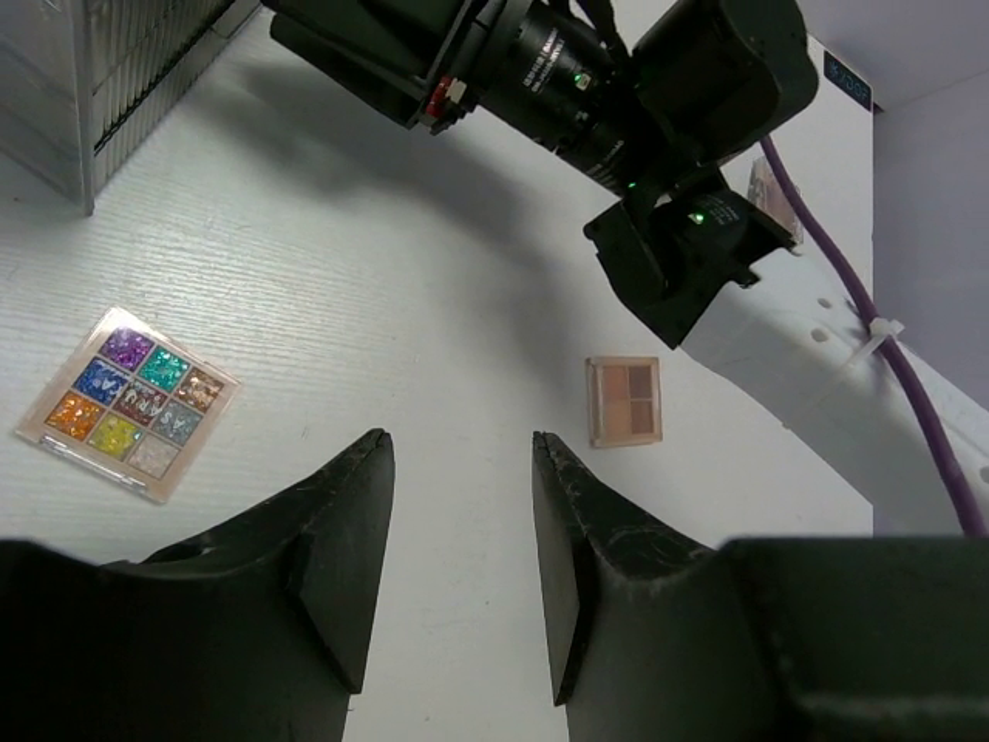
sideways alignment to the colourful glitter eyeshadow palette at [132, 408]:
16.6cm to the left
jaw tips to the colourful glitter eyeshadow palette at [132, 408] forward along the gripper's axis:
9.1cm
